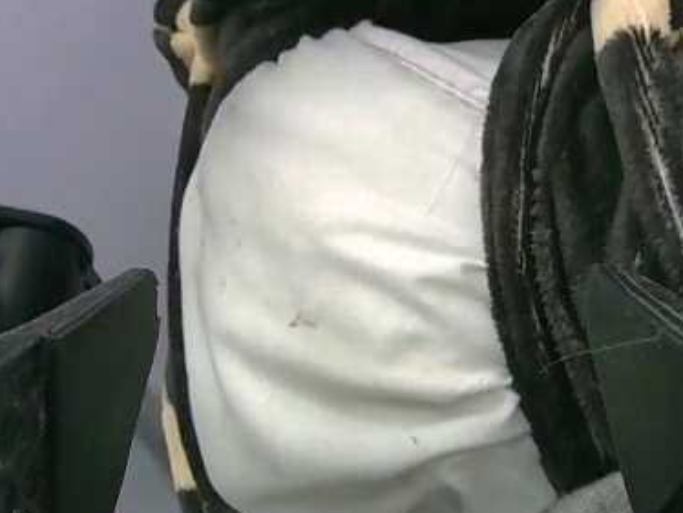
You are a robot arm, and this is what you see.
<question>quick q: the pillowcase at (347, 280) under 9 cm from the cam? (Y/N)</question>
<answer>N</answer>
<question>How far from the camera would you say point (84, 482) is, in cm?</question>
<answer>12.0 cm</answer>
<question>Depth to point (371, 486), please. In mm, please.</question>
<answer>201 mm</answer>
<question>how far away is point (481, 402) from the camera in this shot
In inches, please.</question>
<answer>7.2 in</answer>
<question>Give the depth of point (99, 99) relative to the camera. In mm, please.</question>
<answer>685 mm</answer>
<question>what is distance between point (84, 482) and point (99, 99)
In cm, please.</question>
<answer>62.2 cm</answer>
